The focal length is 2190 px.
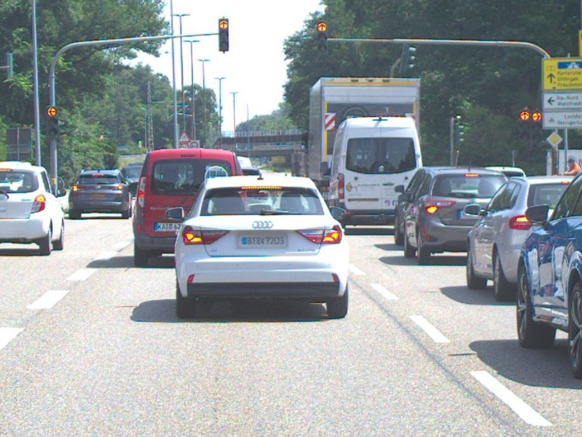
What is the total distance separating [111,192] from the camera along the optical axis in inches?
2527

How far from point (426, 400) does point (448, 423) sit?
4.29 ft

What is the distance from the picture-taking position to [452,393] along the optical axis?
15.0 meters

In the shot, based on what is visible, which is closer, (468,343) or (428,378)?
(428,378)

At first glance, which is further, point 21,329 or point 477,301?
point 477,301

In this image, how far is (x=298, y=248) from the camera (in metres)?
21.1

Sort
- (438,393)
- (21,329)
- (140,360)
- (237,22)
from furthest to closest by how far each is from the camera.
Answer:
(237,22) > (21,329) > (140,360) > (438,393)

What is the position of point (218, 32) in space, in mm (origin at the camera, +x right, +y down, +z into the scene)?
(-2509, -6422, 76152)

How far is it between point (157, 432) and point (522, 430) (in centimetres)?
213

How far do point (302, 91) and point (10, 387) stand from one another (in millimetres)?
42522

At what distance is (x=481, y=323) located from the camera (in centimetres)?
2143

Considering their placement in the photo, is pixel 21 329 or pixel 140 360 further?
pixel 21 329

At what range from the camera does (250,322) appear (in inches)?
843

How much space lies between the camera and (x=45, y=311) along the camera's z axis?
22978 mm

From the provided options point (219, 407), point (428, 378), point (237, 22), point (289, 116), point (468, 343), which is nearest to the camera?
point (219, 407)

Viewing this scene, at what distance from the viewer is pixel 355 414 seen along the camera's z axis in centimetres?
1370

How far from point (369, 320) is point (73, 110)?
55384 mm

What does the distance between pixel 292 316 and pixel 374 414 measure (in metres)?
8.63

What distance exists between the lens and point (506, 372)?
648 inches

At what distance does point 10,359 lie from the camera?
17.5 m

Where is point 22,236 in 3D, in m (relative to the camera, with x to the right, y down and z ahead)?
(-4.46, 0.30, 36.38)

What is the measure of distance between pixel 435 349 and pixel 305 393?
3.75 m

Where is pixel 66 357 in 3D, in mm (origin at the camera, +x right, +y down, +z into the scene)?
(-1781, 1097, 17398)
